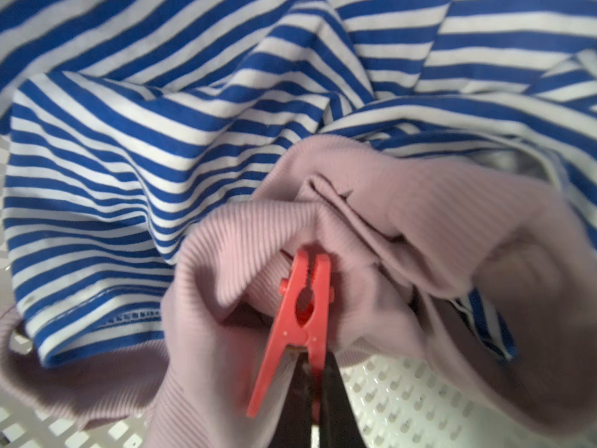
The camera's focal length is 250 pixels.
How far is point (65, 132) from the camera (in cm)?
8.9
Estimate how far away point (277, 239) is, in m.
0.08
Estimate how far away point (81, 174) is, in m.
0.10
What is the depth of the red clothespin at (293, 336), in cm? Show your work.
Real size ≈ 1.9 cm
Edges: (271, 331), (326, 345)
Apparent size = √((326 - 271)² + (345 - 331)²) = 57 px
Distance from the camera = focal length · real size / apparent size = 250 · 1.9 / 57 = 8.3 cm
